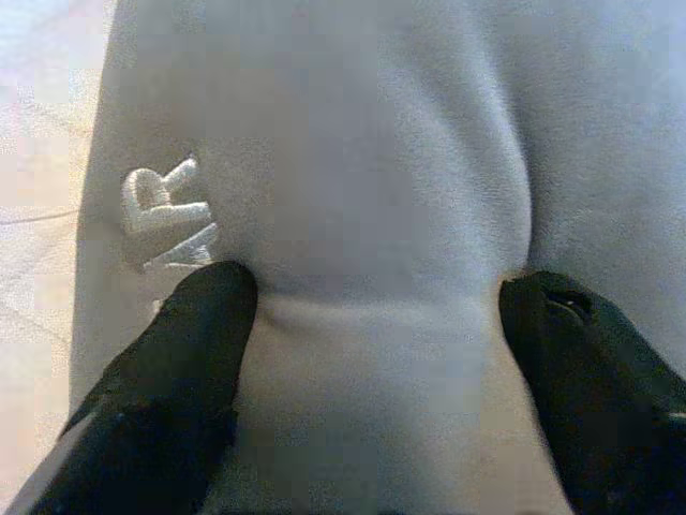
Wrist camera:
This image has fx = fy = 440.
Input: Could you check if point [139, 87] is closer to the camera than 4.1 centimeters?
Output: No
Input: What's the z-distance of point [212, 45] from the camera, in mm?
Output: 90 millimeters
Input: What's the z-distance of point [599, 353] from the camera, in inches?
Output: 2.6 inches
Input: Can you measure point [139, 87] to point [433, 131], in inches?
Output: 2.7 inches
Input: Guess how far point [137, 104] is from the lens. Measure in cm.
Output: 10.3 centimeters
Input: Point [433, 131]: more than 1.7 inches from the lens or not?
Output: Yes
